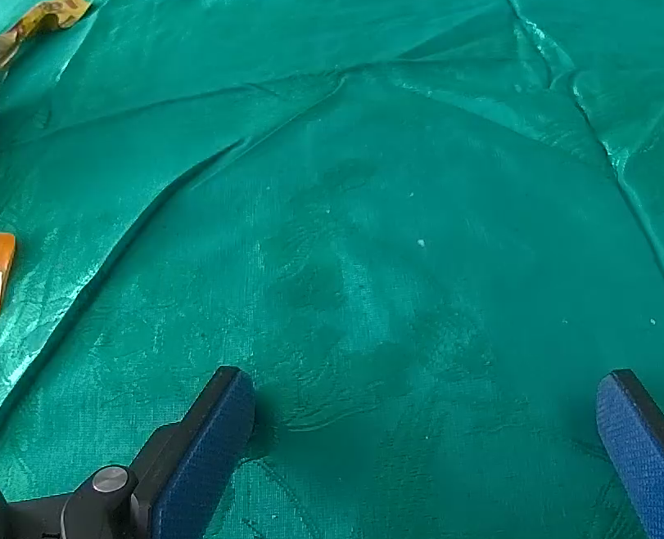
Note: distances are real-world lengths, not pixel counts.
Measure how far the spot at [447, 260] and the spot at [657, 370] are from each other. The spot at [657, 370] lies at a distance from the spot at [447, 260] of about 0.065 m.
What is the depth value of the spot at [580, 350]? From the look of it, the spot at [580, 350] is 0.114 m from the camera.
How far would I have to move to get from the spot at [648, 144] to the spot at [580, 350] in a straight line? Taking depth into account, the spot at [648, 144] and the spot at [580, 350] are 0.090 m apart.
